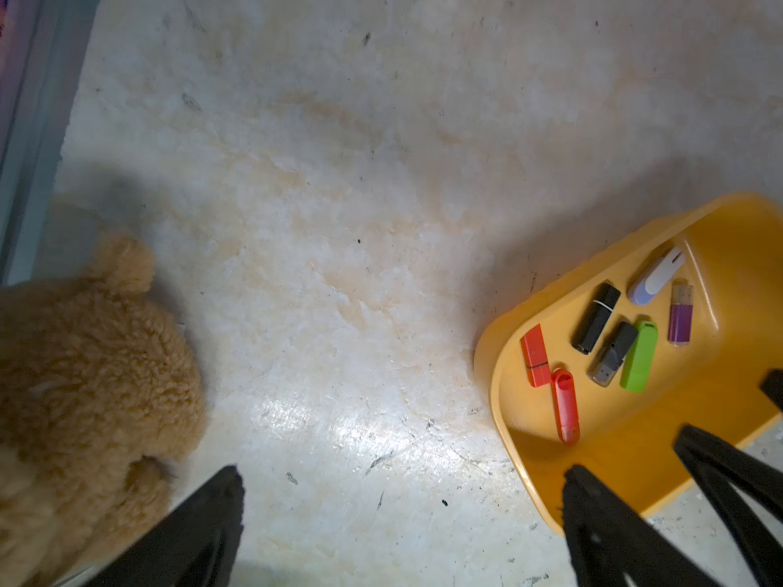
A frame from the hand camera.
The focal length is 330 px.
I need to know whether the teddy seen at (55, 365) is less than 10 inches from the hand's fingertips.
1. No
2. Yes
2
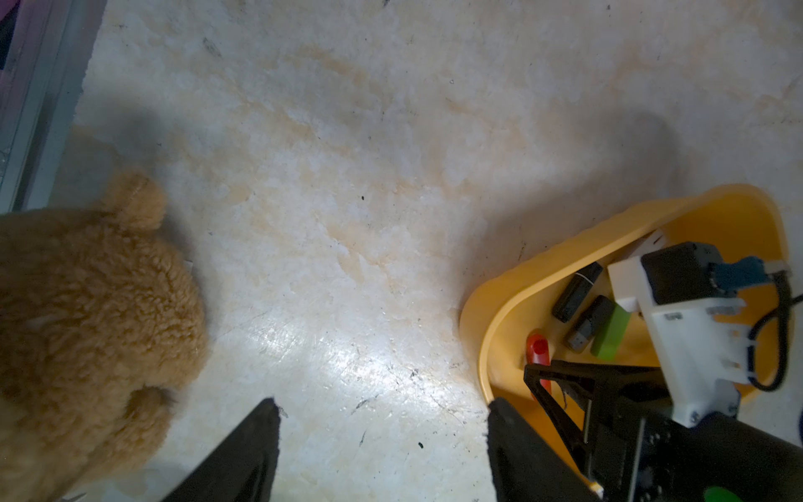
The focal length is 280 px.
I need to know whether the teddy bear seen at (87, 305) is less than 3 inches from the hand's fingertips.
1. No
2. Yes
1
